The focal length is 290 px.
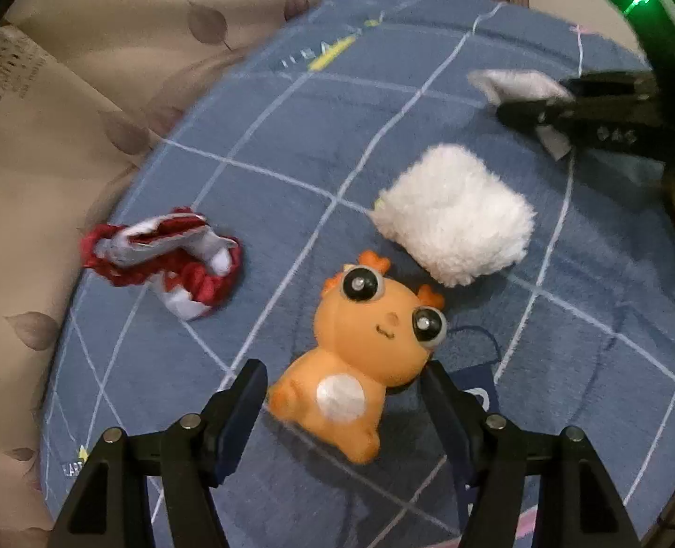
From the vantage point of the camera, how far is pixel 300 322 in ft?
0.51

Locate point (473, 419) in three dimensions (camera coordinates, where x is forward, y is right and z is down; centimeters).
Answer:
(7.0, 4.0, 4.3)

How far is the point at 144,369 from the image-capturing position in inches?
7.21

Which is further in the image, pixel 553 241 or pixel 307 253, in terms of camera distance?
pixel 307 253

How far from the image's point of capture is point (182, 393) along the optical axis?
16.4 cm

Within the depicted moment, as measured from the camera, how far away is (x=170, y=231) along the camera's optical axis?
142 millimetres

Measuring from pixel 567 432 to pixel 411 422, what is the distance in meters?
0.08

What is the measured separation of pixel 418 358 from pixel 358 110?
191 mm

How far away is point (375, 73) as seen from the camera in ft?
0.71

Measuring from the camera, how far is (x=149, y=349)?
18.7 cm

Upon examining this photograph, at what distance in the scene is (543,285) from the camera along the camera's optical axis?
0.12 m

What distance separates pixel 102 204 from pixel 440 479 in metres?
0.42

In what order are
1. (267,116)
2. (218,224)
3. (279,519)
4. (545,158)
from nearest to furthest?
(279,519) < (545,158) < (218,224) < (267,116)

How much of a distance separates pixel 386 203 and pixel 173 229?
11.8 cm

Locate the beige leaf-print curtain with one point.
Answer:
[89, 79]

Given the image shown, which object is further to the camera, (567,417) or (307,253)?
(307,253)

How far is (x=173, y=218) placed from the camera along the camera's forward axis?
14.5 centimetres

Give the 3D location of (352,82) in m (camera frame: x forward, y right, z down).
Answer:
(0.220, 0.012, -0.174)

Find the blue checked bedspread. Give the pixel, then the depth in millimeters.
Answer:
[300,117], 220 millimeters
